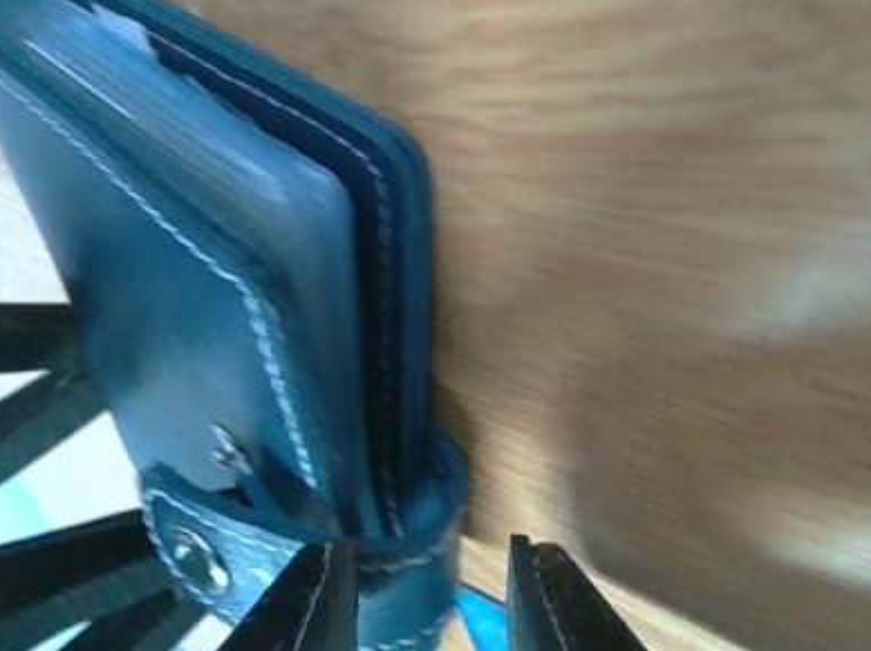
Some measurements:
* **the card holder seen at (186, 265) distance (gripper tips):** 4.3 cm
